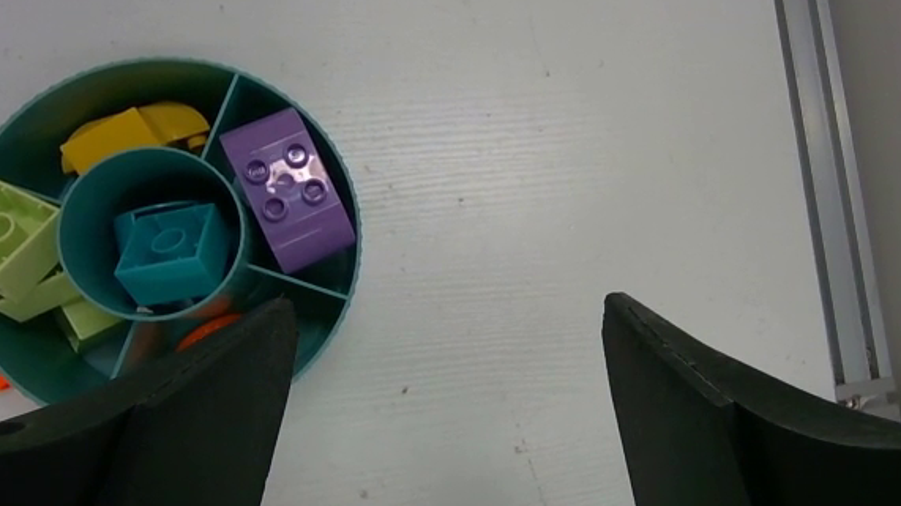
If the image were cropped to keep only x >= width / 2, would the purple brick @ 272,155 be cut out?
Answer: Yes
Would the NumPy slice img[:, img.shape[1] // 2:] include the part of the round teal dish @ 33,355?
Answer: No
